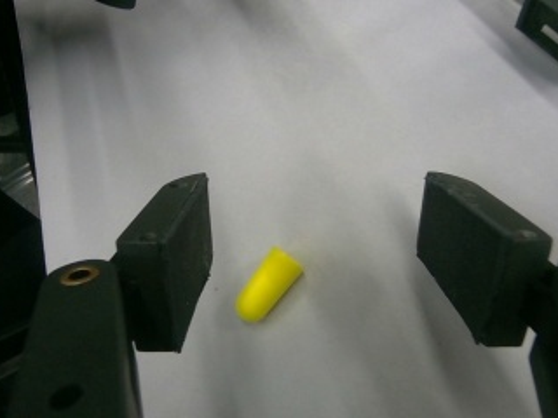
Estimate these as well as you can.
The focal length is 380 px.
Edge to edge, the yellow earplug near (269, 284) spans 11 millimeters.
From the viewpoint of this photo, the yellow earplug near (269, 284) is 115 millimeters away.
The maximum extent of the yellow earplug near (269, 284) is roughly 24 millimeters.
